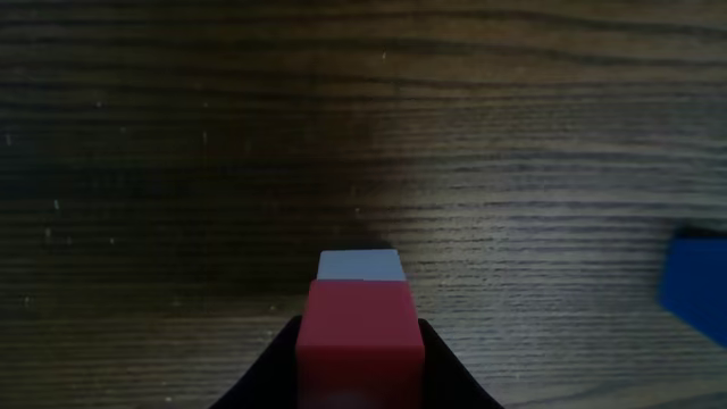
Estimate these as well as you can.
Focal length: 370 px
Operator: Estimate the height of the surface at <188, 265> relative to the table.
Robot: roughly 0 mm
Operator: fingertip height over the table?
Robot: roughly 33 mm
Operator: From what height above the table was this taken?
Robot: roughly 117 mm
